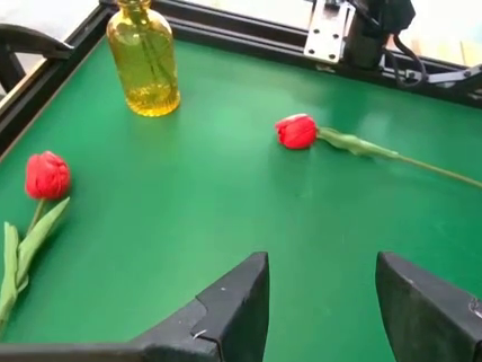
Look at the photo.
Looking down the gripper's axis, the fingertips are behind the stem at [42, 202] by 8.8 inches.
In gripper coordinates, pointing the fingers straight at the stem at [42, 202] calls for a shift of 9.6 inches to the left and 2.3 inches down.
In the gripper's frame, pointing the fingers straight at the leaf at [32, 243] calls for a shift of 9.2 inches to the left and 3.2 inches down.
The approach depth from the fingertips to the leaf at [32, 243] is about 7.3 inches.
